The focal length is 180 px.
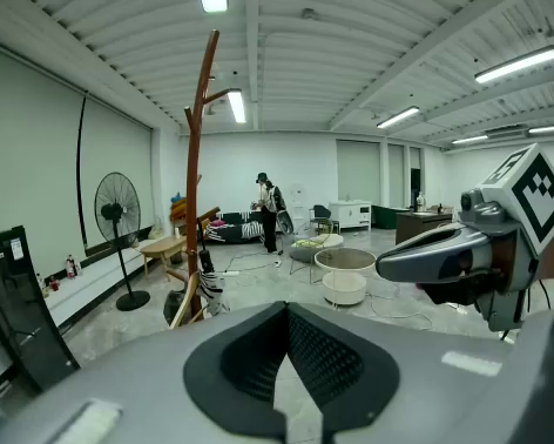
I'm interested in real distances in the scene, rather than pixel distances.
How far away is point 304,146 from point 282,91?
5.676 ft

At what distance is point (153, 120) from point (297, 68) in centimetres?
253.6

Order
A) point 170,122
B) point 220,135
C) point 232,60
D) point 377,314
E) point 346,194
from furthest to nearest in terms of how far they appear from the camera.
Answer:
1. point 346,194
2. point 220,135
3. point 170,122
4. point 232,60
5. point 377,314

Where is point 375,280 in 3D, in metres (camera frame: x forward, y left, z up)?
(1.845, -1.137, -0.683)

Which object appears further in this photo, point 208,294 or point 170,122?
point 170,122

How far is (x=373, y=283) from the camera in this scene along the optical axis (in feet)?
5.842

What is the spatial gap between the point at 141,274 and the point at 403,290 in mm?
3467

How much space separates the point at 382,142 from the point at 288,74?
143.62 inches

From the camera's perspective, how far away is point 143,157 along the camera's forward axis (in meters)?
2.678

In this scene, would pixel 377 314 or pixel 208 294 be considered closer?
pixel 208 294

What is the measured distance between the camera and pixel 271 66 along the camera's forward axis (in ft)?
6.134

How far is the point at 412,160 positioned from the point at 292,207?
429.4 centimetres

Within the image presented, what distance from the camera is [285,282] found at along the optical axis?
203.4 cm

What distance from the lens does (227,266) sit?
102.18 inches

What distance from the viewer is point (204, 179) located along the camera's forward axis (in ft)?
12.903

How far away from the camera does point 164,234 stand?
313.0cm

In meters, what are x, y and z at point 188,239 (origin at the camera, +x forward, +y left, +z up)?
(0.524, 0.278, -0.054)

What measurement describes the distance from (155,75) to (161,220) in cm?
244.4

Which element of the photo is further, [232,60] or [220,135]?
[220,135]

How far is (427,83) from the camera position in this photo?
5.894 ft

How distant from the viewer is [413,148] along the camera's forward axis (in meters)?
4.578

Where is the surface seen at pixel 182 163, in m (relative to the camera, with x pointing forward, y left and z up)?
(3.797, 2.228, 1.361)

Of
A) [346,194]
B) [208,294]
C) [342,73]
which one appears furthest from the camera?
[346,194]
